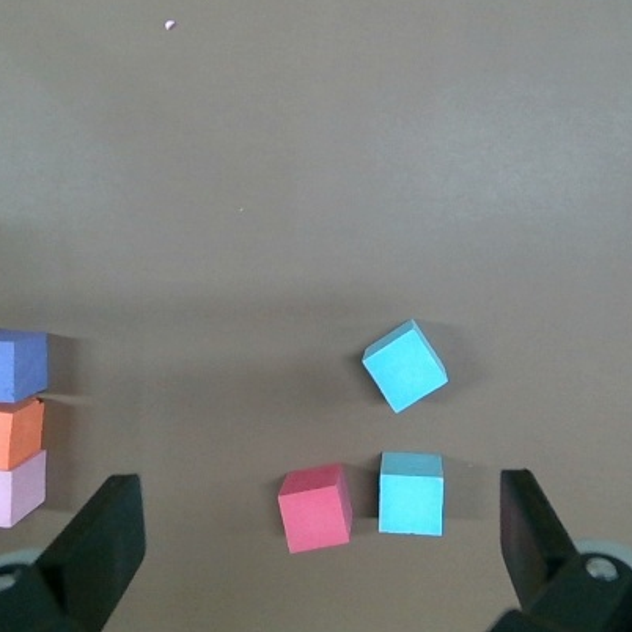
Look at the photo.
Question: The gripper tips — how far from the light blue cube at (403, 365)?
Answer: about 41.6 centimeters

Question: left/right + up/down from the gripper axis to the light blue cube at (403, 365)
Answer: 5.2 centimeters to the right, 8.8 centimeters down

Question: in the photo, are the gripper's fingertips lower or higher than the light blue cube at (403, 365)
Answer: lower

